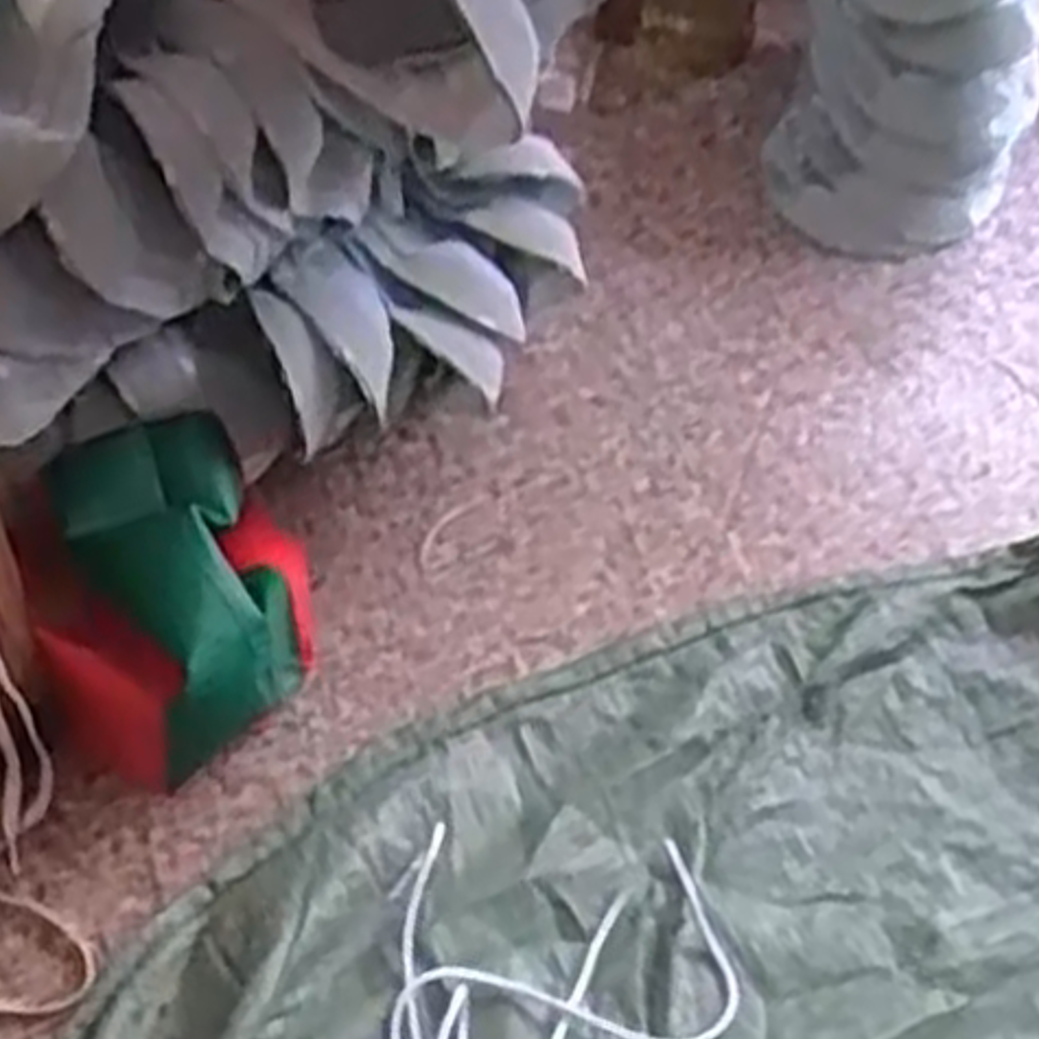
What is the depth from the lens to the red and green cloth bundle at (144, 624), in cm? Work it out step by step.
Edges: (60, 454), (247, 733)
Actual size parallel to the image plane ≈ 19.4 cm
Size in pixels = √((247 - 60)² + (733 - 454)²) = 336 px
Focal length ≈ 1660 px
Depth = focal length · actual size / size in pixels = 1660 · 19.4 / 336 = 95.8 cm
